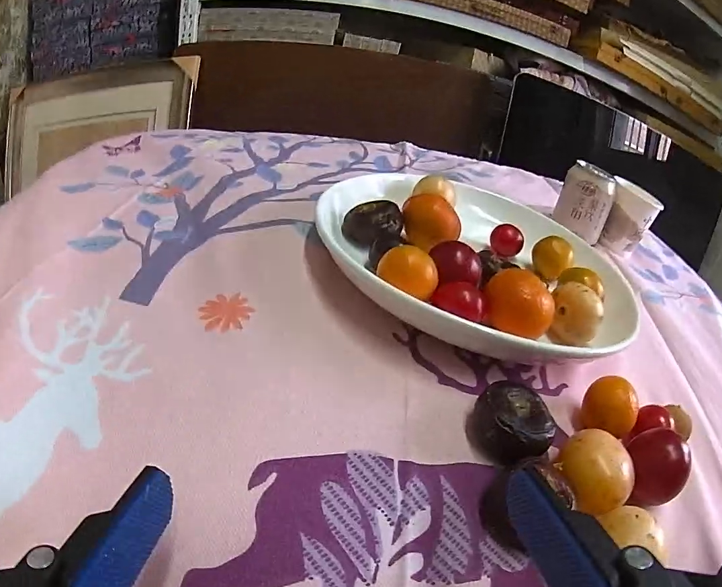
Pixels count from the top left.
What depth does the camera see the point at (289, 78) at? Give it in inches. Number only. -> 40.4
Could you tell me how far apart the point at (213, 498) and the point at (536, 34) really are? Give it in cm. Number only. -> 133.6
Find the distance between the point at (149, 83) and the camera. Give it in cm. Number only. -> 93.6
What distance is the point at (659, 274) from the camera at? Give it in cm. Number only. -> 42.0
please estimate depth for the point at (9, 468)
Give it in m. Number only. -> 0.118
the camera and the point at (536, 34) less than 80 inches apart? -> Yes
